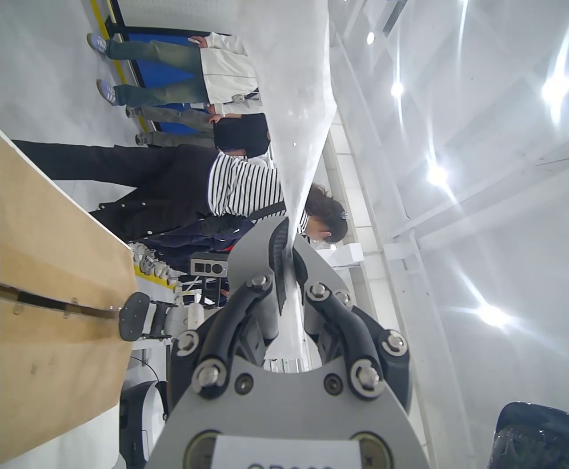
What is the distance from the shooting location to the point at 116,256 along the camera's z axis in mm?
305

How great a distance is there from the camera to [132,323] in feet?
0.831

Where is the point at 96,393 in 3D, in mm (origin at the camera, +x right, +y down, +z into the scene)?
(-234, 192, 235)

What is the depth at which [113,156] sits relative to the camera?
31.80 inches

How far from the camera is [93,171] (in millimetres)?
797

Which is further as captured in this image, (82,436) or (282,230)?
(82,436)

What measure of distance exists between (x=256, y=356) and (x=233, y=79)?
1978 mm

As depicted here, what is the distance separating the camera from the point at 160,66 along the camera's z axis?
5.952 ft

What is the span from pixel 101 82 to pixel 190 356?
216.7 cm

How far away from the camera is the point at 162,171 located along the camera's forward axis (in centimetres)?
84.0

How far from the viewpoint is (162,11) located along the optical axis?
1.462 m

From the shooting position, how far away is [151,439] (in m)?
1.263

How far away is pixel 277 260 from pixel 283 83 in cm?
8.3

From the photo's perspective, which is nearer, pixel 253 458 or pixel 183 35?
pixel 253 458

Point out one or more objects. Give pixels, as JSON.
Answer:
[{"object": "box", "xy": [49, 249]}]

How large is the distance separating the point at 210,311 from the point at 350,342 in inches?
11.23

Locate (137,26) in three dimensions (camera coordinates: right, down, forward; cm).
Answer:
(-119.9, -163.8, 150.6)

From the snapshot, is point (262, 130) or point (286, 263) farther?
point (262, 130)
